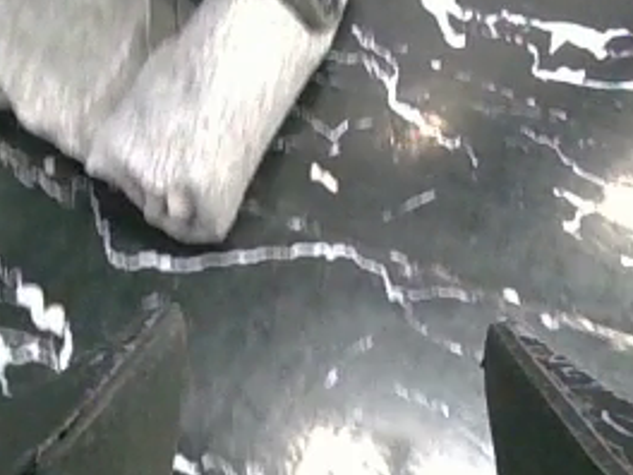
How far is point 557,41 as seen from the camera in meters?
0.251

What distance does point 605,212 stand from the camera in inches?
9.23

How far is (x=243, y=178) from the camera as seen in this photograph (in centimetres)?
20.9

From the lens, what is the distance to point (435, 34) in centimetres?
25.1

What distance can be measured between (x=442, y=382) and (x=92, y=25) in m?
0.123

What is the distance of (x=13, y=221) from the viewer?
22.9 cm

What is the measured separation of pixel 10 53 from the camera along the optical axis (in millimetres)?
228

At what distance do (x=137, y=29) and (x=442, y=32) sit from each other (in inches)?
3.17

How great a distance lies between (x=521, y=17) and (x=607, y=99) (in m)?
0.033

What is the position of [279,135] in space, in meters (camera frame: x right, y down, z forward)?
(-0.009, -0.026, 0.239)

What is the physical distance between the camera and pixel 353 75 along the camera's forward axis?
0.246 m

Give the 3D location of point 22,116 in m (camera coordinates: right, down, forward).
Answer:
(-0.071, -0.029, 0.227)

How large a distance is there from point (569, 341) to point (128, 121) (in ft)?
0.376

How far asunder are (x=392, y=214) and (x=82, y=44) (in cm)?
8.7

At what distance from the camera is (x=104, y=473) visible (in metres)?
0.106

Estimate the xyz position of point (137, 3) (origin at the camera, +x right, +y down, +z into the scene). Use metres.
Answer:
(-0.045, -0.060, 0.239)

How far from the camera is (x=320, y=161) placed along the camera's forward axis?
0.237 m

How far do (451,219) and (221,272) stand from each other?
0.191 ft
